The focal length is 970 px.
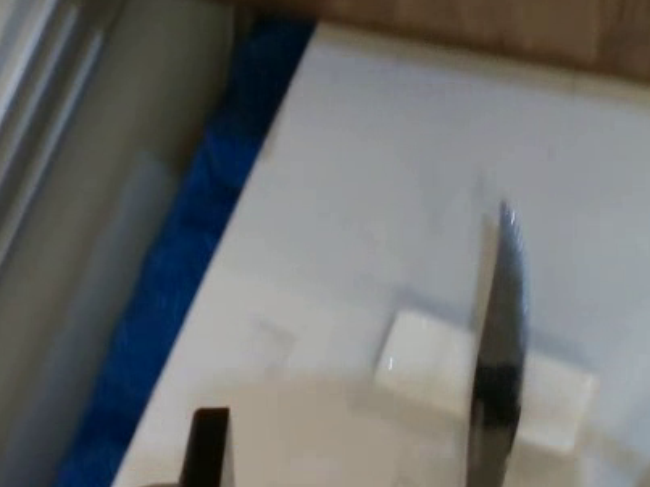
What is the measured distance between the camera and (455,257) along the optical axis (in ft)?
1.25

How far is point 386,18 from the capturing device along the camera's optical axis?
15.03 inches

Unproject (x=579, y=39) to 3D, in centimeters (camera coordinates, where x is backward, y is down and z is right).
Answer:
(-34.5, -7.0, 8.7)

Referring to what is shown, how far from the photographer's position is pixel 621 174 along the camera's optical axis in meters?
0.37

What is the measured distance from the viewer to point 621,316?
0.36m

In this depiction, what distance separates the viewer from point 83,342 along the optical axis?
632 mm

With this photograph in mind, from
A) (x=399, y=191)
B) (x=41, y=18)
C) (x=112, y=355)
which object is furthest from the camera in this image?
(x=112, y=355)

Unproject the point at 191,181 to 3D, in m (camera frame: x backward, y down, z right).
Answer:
(-0.630, -0.041, -0.087)

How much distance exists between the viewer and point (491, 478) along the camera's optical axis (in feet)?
1.17

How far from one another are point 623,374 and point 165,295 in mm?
312

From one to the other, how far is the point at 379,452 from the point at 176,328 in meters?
0.24

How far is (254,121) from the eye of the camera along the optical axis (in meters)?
0.61

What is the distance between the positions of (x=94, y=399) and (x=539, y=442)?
14.08 inches

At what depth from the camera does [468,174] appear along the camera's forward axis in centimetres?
38.7

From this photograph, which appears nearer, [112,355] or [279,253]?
[279,253]

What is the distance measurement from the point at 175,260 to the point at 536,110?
0.28 m

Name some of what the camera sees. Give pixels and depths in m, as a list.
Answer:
- knife (495, 360): 0.360 m
